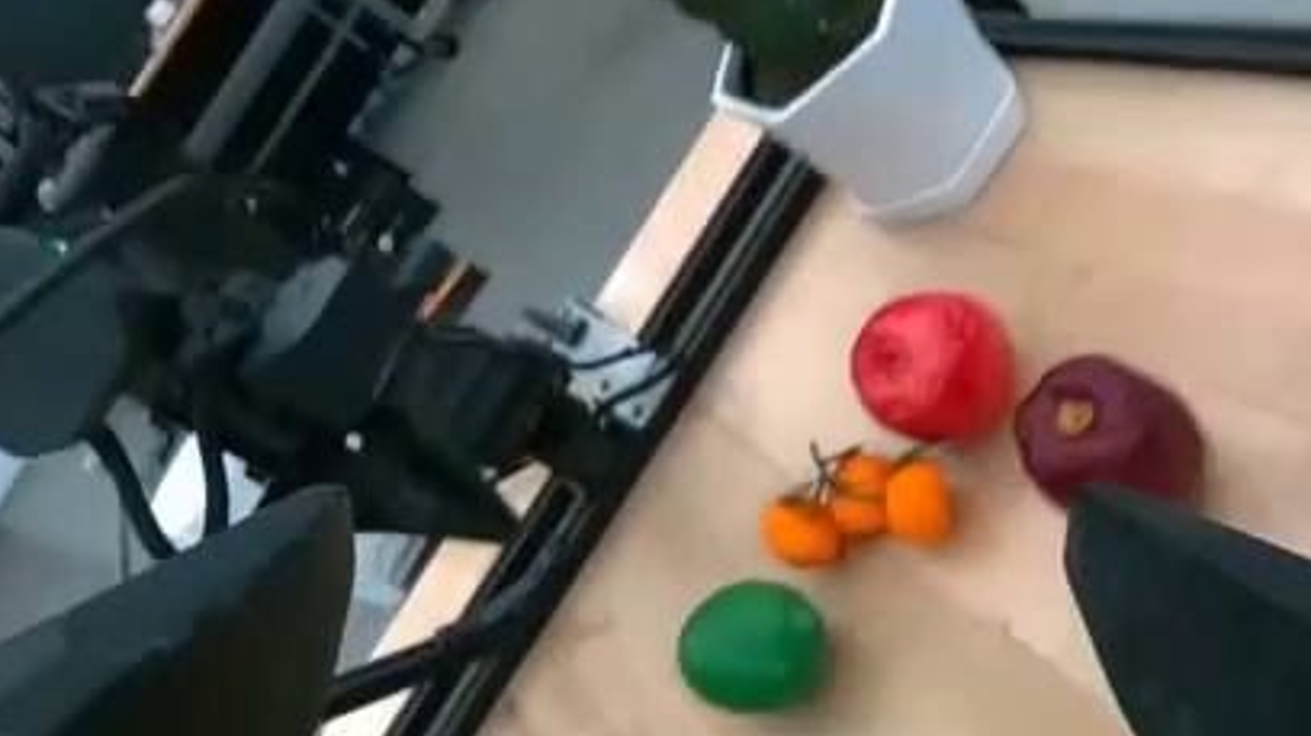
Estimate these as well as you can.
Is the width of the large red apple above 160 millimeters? no
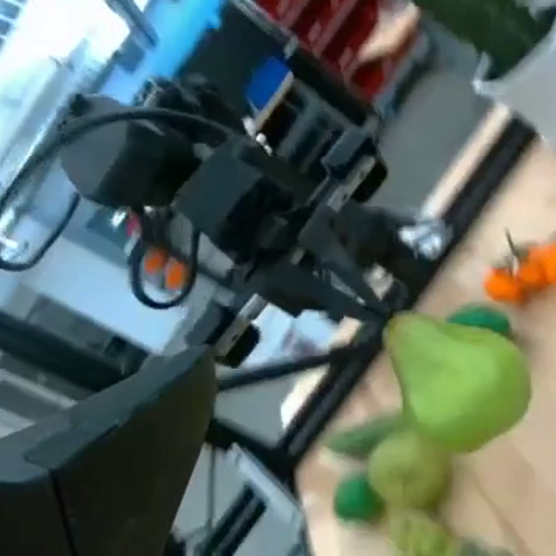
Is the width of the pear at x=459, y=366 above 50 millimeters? yes
